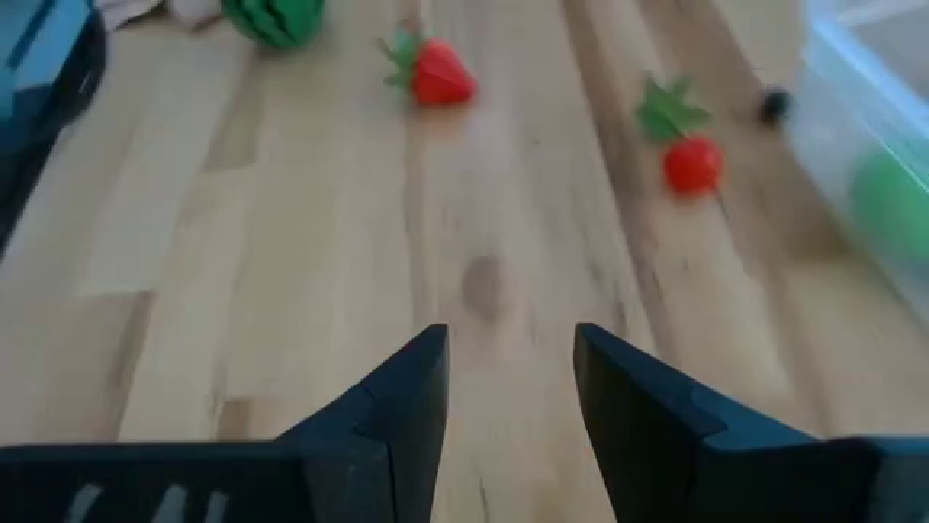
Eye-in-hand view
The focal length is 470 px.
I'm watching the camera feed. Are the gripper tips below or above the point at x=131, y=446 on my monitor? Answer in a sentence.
The gripper tips appear above the point at x=131, y=446 in the picture.
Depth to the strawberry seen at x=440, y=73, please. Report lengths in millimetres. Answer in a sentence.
The camera is 245 mm from the strawberry seen at x=440, y=73.
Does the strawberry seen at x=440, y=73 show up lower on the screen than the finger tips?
No.
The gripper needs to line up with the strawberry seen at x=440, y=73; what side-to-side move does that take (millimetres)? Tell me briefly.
Looks like 26 mm left.
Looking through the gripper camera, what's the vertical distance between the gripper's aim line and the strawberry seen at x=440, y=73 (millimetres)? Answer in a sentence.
You need 62 mm up.
